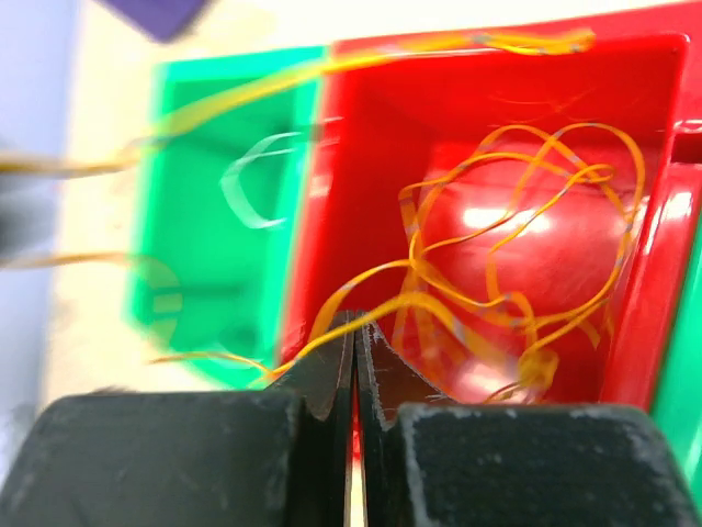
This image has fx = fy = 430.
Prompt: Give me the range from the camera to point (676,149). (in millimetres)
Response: About 101 millimetres.

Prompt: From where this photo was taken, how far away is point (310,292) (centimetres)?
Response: About 16.5 centimetres.

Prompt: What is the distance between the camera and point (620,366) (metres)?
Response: About 0.106 metres.

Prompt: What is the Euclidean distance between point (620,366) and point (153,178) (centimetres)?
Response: About 22.6 centimetres.

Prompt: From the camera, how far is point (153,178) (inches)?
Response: About 9.0 inches.

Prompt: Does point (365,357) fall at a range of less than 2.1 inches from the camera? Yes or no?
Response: No.

